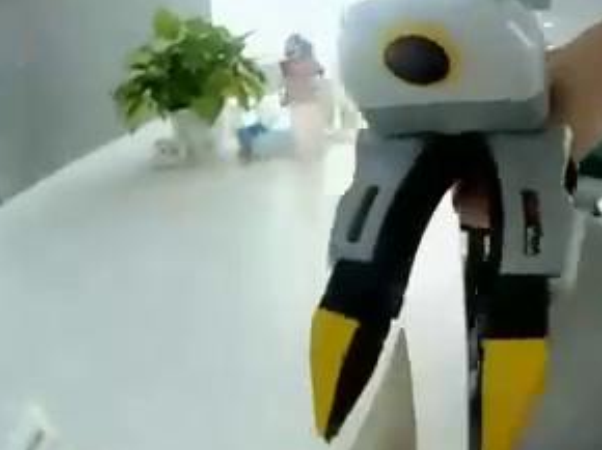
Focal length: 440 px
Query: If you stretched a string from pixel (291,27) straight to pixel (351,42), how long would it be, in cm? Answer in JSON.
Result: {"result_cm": 227.2}
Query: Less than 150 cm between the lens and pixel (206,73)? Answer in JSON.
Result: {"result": true}
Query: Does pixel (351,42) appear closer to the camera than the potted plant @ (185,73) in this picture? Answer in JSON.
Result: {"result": true}
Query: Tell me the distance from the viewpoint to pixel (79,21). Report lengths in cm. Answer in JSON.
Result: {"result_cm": 232.6}
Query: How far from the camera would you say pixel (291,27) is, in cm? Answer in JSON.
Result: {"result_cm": 218.5}
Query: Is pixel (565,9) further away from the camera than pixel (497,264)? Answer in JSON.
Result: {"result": true}
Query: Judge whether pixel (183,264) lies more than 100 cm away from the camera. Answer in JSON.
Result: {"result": false}
